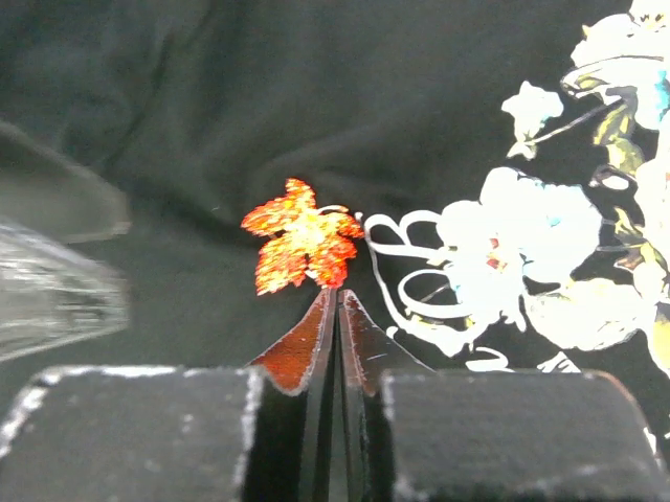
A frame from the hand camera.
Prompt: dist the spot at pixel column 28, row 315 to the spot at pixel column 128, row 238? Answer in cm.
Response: approximately 10.0cm

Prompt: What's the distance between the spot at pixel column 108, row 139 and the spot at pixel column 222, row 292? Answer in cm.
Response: approximately 7.9cm

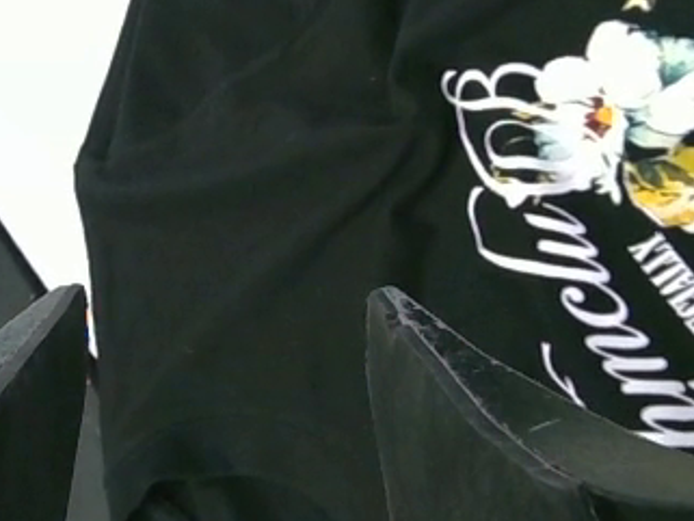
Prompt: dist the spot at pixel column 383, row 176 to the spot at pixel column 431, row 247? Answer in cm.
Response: approximately 3.2cm

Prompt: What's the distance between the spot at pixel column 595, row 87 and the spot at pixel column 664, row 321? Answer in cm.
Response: approximately 8.2cm

